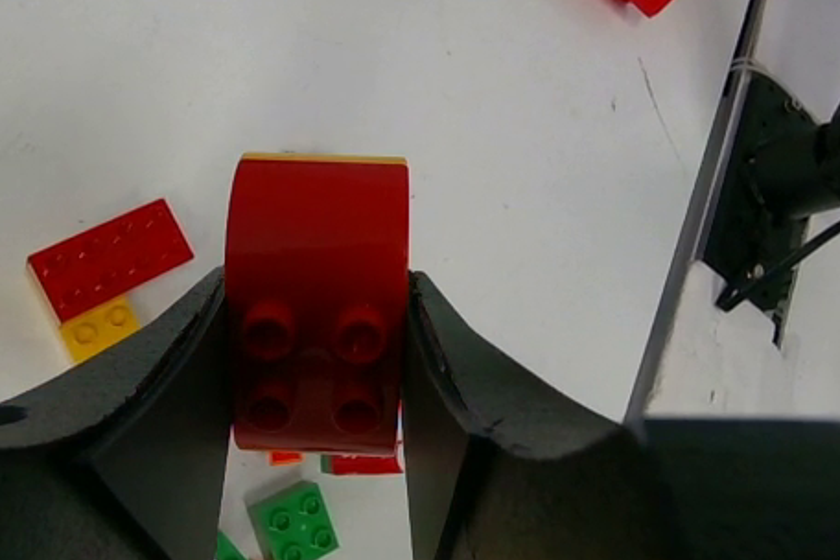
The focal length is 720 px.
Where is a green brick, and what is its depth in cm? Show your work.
Location: (295, 529)
Edges: (260, 545), (327, 514)
Size in pixels = sqrt((327 - 260)^2 + (545 - 514)^2) = 74 px
Actual size ≈ 3.4 cm
Depth = focal length * actual size / size in pixels = 720 * 3.4 / 74 = 33.1 cm
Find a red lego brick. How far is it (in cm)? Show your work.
Location: (89, 268)
Edges: (42, 291), (175, 225)
Size in pixels = sqrt((175 - 42)^2 + (291 - 225)^2) = 148 px
Actual size ≈ 6.3 cm
Depth = focal length * actual size / size in pixels = 720 * 6.3 / 148 = 30.6 cm
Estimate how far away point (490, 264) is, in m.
0.44
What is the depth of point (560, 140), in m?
0.50
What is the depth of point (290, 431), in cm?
13.4
